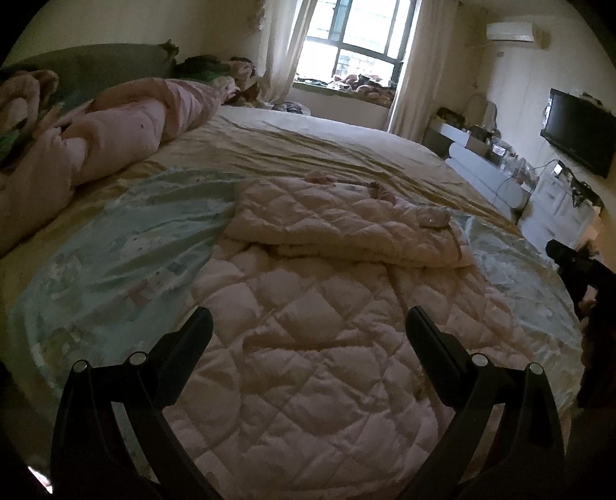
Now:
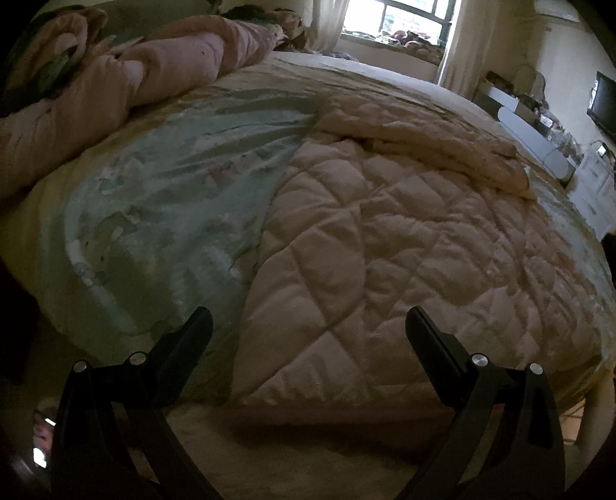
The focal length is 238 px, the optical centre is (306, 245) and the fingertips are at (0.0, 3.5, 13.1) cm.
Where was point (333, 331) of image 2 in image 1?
[214, 450]
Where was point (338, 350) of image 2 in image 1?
[217, 463]
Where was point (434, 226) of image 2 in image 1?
[315, 356]
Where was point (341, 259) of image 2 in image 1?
[217, 400]
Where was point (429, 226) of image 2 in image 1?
[309, 358]
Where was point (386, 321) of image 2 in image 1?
[254, 446]
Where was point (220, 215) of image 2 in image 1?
[136, 343]
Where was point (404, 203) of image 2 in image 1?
[290, 331]
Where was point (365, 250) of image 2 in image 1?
[242, 386]
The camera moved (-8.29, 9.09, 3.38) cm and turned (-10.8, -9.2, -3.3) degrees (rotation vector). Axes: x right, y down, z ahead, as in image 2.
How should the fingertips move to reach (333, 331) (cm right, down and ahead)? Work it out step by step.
Same point in image 1: (214, 450)
Lens distortion: too large to triangulate
Depth ≈ 14.5 cm
Right of the camera ≈ 1.7 cm
Down from the camera ≈ 5.5 cm
From the fingertips = (right, down, depth) − fingertips = (1.7, 5.5, 14.5) − (0.0, 3.5, 13.1) = (1.7, 2.0, 1.4) cm
Between the fingers? no
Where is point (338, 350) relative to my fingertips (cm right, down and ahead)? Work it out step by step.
Same point in image 1: (217, 463)
Lens distortion: too large to triangulate
Depth ≈ 13.6 cm
Right of the camera ≈ 2.0 cm
Down from the camera ≈ 6.5 cm
From the fingertips = (right, down, depth) − fingertips = (2.0, 6.5, 13.6) − (0.0, 3.5, 13.1) = (2.0, 3.0, 0.5) cm
Between the fingers? no
